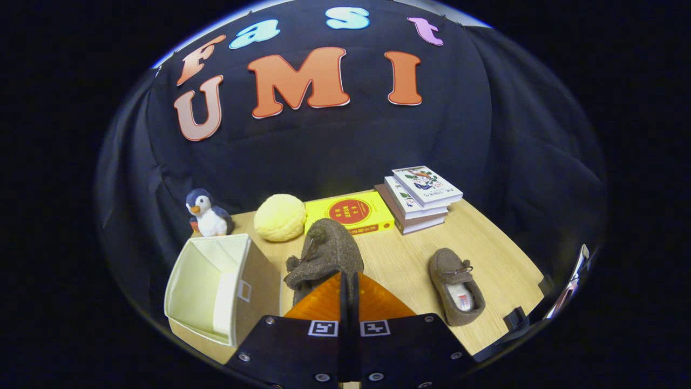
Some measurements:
(1) how far is it the toy penguin near column 208, row 213 to the yellow book near column 351, row 213
Solution: approximately 47.3 cm
(2) What distance separates the cream fabric storage box near column 216, row 286 from the camera?
Solution: approximately 30.9 cm
(3) Estimate how far from the lens the yellow round plush near column 279, row 217 is.
Solution: approximately 43.8 cm
(4) i need the depth for the spot at pixel column 458, row 120
Solution: approximately 64.3 cm
(5) Checking: how far is the yellow book near column 351, row 213 from my camera right now?
Solution: approximately 52.8 cm
(6) Who's farther from the camera here, the spot at pixel column 263, row 288 or the toy penguin near column 208, row 213?
Solution: the toy penguin near column 208, row 213
(7) What's the depth of the spot at pixel column 456, row 304 in this frame?
Solution: approximately 21.8 cm
